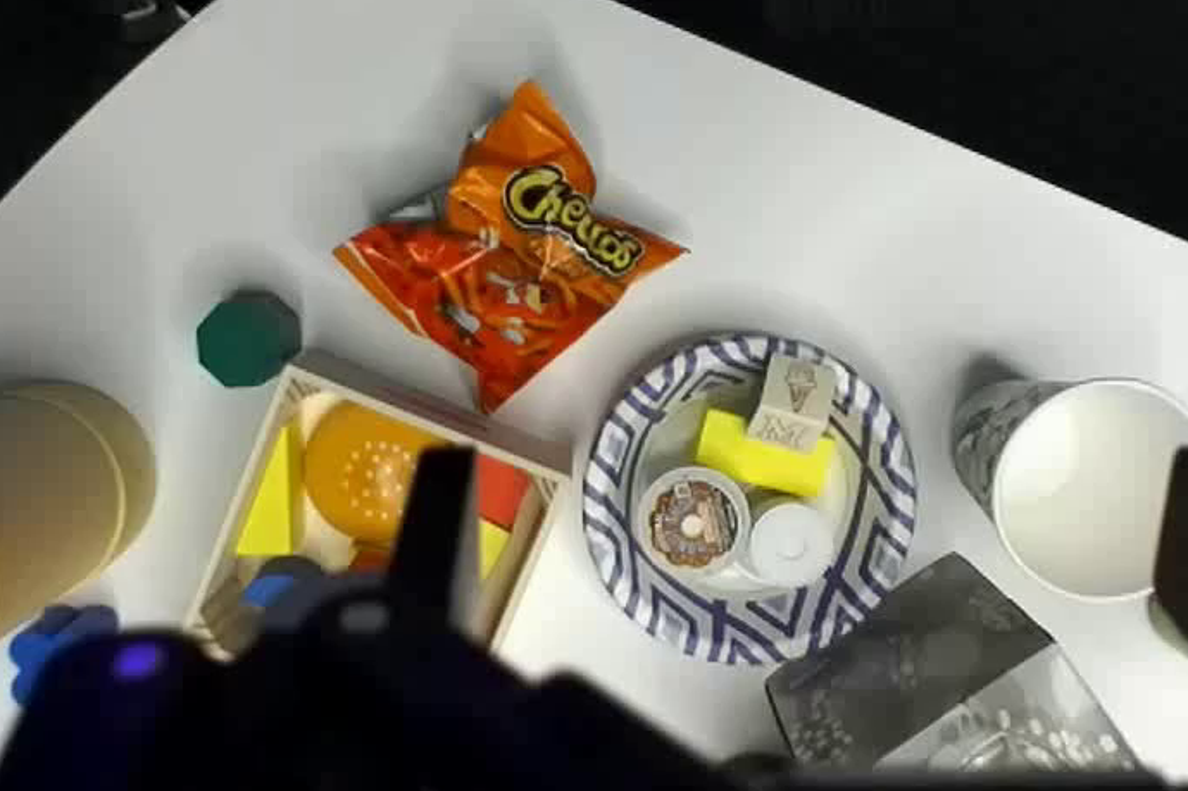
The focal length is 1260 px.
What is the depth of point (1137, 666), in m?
0.623
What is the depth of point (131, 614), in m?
0.608
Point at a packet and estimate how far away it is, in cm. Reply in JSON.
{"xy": [511, 250], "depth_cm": 56.5}
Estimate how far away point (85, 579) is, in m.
0.606
